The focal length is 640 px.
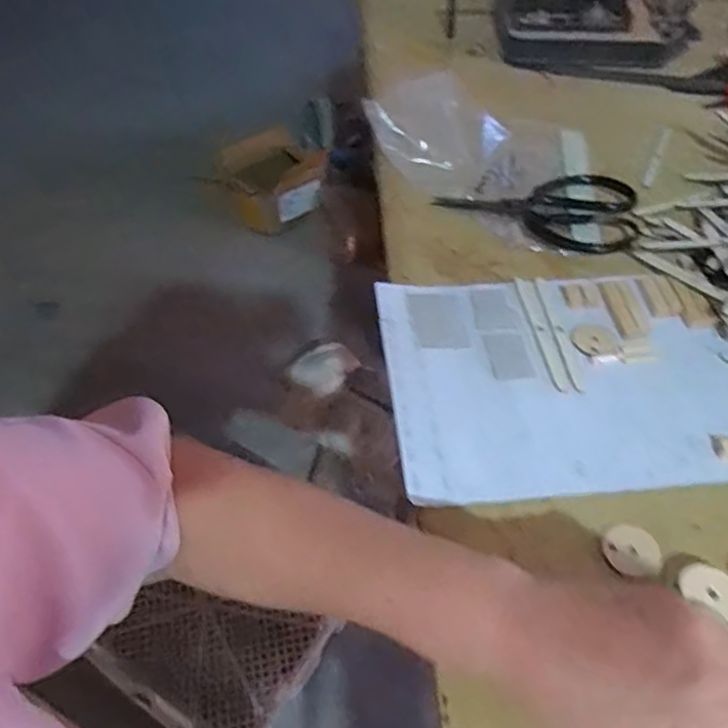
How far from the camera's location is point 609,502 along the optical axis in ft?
1.34

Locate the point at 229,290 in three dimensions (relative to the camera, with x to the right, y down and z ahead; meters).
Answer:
(-0.365, -0.199, 1.734)

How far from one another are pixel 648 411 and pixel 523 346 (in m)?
0.10

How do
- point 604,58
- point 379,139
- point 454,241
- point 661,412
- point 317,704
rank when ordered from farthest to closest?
1. point 317,704
2. point 604,58
3. point 379,139
4. point 454,241
5. point 661,412

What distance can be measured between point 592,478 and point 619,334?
14.1 centimetres

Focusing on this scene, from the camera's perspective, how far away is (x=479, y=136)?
0.68 metres

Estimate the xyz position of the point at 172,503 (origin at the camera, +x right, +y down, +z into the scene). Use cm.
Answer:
(-10.3, 7.5, 34.5)

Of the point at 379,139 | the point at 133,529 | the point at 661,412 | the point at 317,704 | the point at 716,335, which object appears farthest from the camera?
the point at 317,704

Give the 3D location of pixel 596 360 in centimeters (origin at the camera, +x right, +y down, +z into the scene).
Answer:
(17.9, -0.3, 49.4)

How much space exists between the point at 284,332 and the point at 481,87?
0.96 m

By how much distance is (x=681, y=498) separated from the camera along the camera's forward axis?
41.3cm

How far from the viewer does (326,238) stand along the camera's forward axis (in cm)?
172.9

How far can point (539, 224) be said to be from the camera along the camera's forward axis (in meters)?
0.60

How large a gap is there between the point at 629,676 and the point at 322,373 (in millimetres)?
879

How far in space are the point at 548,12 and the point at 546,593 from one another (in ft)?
2.60

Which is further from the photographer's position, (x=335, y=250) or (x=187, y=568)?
(x=335, y=250)

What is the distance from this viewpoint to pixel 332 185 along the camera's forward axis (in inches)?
68.14

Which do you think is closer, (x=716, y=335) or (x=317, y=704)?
(x=716, y=335)

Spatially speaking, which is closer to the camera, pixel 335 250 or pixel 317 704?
pixel 317 704

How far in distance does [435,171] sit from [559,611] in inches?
19.30

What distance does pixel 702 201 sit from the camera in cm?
62.1

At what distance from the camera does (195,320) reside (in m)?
1.73

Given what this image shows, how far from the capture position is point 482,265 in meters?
0.56
